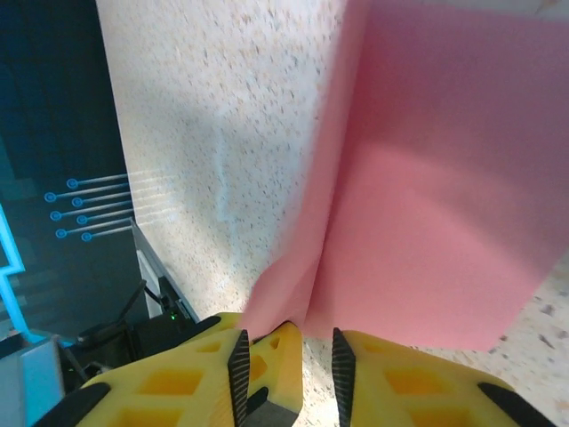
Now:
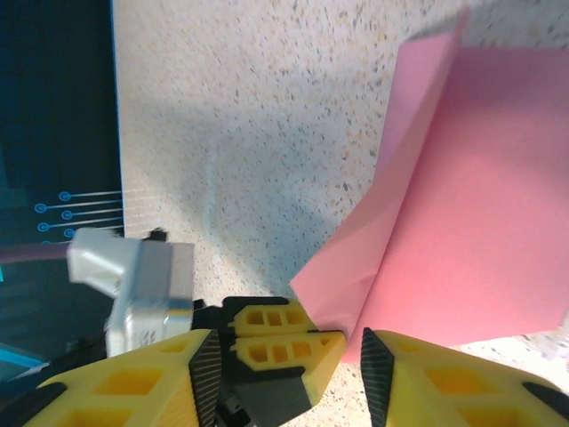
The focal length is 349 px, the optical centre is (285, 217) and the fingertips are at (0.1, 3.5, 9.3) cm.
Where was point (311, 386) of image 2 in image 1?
[284, 399]
